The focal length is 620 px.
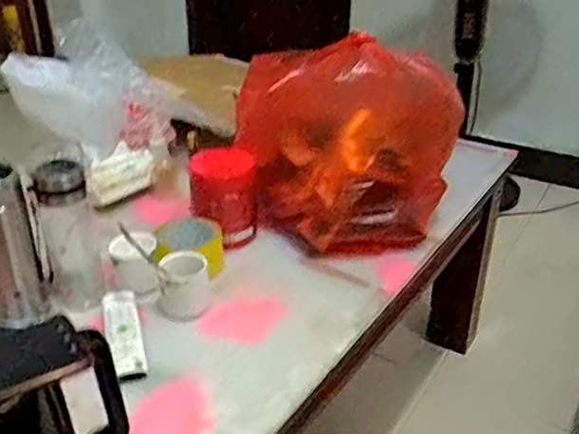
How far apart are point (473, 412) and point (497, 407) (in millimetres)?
61

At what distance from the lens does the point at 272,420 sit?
680 mm

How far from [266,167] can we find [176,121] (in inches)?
15.11

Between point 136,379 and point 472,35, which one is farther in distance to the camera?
point 472,35

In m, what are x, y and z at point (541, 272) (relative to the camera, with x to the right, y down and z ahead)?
(0.595, 0.131, 1.455)

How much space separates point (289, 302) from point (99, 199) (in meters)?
0.390

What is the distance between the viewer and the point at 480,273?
150.9cm

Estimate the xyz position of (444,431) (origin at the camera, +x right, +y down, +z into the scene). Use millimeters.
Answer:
(376, 522, 1503)

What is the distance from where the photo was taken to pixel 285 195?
3.199 ft

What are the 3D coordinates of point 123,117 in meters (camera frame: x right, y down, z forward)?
(-0.298, -0.178, 1.119)

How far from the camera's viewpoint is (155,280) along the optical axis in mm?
825

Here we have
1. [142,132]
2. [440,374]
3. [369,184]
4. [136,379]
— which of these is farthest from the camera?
[440,374]

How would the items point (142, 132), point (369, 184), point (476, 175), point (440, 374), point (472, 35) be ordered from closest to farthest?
point (369, 184), point (142, 132), point (476, 175), point (440, 374), point (472, 35)

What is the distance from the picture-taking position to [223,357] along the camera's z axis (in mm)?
769

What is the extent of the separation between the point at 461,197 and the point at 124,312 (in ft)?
2.643

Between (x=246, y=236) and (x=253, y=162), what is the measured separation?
117 mm

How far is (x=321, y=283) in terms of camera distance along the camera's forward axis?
914 millimetres

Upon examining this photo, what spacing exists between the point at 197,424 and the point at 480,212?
911 millimetres

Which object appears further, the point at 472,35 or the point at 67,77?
the point at 472,35

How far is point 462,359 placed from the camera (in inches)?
58.47

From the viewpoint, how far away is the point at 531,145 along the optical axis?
239.4cm

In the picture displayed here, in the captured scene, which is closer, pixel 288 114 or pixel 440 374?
pixel 288 114

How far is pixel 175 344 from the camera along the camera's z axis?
0.774m
